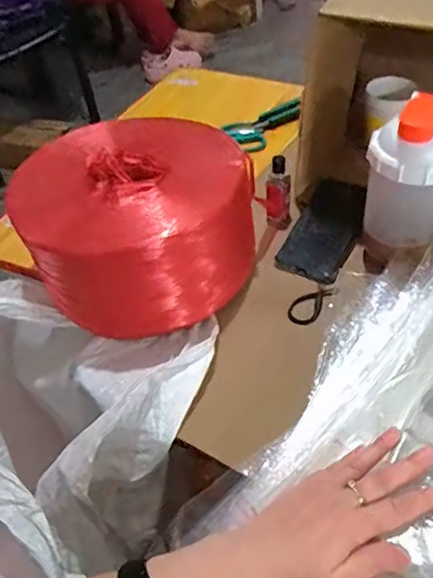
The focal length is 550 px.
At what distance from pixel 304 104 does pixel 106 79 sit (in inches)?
78.04

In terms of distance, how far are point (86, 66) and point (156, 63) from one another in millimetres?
308

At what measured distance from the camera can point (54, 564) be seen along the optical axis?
1.822 ft

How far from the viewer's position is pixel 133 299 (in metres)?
0.58

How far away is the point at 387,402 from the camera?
18.93 inches

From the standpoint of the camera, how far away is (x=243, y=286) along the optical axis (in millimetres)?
641

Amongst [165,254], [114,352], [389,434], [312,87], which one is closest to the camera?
[389,434]

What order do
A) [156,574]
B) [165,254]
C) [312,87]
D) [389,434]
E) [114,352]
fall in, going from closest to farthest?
[156,574], [389,434], [165,254], [114,352], [312,87]

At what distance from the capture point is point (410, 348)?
0.51m

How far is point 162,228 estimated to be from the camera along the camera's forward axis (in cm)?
53.9

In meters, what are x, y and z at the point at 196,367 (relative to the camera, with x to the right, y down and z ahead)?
(-0.020, 0.079, 0.552)

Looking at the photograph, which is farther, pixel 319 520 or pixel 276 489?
pixel 276 489

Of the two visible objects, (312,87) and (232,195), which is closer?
(232,195)

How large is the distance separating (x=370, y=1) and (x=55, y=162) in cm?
39.8

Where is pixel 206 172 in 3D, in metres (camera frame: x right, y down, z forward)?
(-0.010, -0.123, 0.595)

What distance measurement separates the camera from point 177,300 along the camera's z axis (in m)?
0.58

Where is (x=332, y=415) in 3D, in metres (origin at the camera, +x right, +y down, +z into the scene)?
(0.107, 0.116, 0.498)

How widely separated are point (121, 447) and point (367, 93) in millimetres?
582

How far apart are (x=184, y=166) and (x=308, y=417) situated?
0.983ft

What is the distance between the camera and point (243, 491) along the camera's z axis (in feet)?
1.53

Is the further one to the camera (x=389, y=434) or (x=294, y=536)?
(x=389, y=434)

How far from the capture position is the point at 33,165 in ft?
2.11

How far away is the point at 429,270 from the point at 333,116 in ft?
1.04
